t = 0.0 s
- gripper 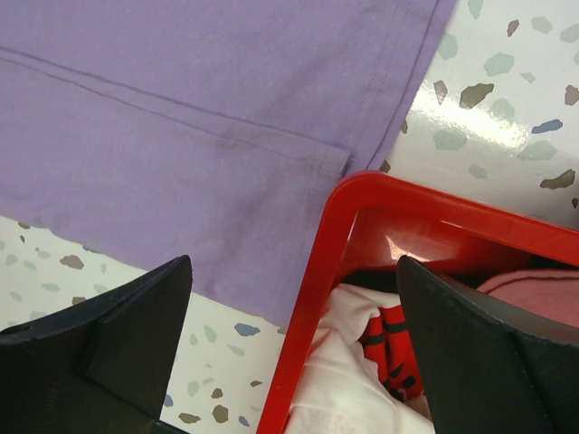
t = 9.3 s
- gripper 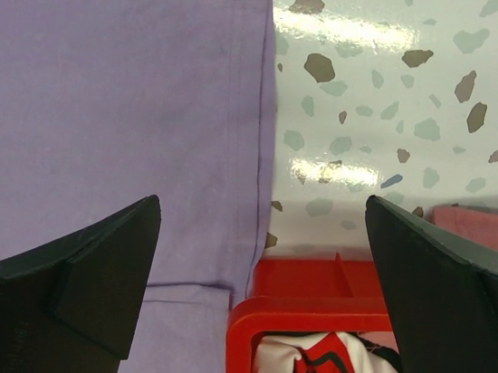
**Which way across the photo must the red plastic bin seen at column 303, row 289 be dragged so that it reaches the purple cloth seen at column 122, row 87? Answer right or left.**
left

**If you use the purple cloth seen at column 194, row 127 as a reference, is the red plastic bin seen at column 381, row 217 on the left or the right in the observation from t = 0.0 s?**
right

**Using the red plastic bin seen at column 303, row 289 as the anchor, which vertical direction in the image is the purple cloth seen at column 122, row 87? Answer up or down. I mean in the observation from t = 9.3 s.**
up

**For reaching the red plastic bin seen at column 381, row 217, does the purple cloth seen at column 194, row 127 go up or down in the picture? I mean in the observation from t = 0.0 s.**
down

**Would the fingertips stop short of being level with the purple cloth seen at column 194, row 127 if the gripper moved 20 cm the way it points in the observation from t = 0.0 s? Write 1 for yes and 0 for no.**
0

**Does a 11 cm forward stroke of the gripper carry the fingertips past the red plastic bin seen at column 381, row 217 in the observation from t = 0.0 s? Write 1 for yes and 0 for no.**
1

